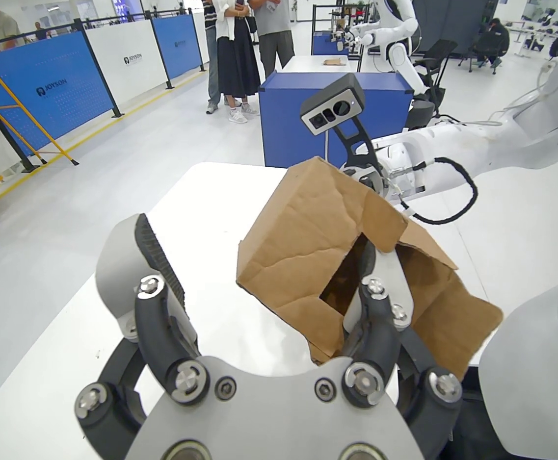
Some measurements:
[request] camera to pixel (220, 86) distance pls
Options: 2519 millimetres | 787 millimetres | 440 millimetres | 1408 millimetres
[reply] 2519 millimetres
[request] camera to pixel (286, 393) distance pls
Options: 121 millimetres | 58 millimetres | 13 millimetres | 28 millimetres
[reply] 58 millimetres
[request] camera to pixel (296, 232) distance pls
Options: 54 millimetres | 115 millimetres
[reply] 115 millimetres
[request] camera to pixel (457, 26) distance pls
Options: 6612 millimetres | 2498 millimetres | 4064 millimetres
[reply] 4064 millimetres
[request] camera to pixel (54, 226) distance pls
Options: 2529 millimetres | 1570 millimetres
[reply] 1570 millimetres
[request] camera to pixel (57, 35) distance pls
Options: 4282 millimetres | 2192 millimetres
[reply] 2192 millimetres
